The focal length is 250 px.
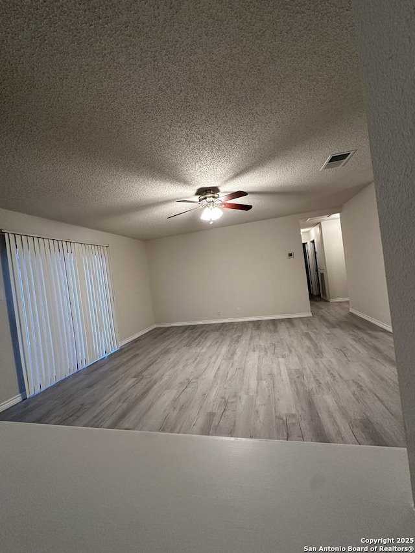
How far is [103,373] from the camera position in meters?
3.70

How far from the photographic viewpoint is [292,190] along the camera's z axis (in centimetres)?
382

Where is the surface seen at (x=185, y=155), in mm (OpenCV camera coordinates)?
(-208, -1125, 2273)

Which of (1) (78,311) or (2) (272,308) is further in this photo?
(2) (272,308)

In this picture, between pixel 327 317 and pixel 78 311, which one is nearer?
pixel 78 311

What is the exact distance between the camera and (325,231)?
7.22 m

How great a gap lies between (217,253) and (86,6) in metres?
5.41

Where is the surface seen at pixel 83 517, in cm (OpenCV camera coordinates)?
(-26, 51, 51)

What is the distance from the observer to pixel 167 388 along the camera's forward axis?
2879 mm

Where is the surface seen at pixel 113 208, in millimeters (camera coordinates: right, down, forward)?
(-1383, -1005, 3617)

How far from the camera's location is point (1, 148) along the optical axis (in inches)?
72.2

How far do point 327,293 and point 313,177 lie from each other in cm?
509

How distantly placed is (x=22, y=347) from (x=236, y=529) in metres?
3.63

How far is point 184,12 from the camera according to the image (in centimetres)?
105

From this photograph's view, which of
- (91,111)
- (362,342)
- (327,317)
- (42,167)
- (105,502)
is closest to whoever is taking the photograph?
(105,502)

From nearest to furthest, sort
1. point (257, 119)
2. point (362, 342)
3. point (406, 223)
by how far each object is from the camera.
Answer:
point (406, 223), point (257, 119), point (362, 342)

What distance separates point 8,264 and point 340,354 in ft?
14.8

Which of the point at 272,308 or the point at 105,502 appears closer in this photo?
the point at 105,502

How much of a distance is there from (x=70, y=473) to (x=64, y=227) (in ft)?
13.9

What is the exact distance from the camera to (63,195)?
114 inches

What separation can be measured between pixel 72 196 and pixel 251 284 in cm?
438

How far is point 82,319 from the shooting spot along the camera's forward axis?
4184mm

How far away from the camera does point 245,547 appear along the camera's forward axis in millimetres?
414
